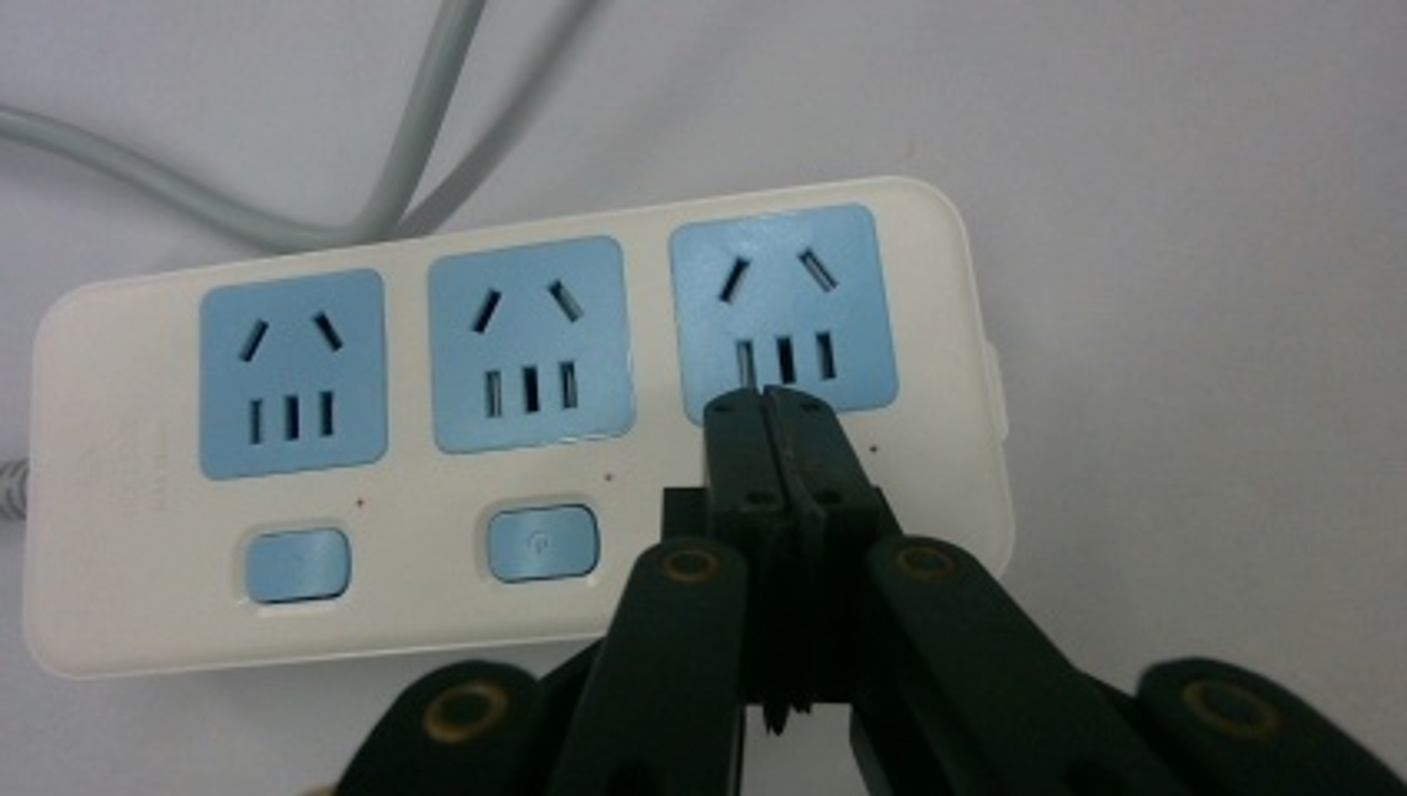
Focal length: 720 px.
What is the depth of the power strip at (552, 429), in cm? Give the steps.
Actual size ≈ 16.5 cm
Endpoints: (29, 502), (993, 369)
Size in the image = sqrt((993 - 29)^2 + (502 - 369)^2) = 973 px
Distance from the camera = focal length * actual size / size in the image = 720 * 16.5 / 973 = 12.2 cm
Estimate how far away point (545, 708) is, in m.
0.058
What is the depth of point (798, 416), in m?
0.091
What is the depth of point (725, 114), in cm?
15.6
